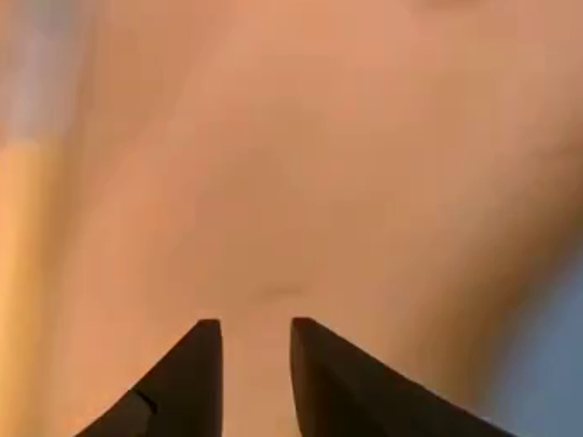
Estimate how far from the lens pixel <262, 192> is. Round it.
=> 6 in
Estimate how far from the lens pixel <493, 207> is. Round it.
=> 7 in
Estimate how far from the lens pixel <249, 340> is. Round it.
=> 6 in
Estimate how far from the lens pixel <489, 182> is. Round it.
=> 7 in
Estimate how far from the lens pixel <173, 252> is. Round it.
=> 6 in
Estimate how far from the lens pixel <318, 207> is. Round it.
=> 6 in
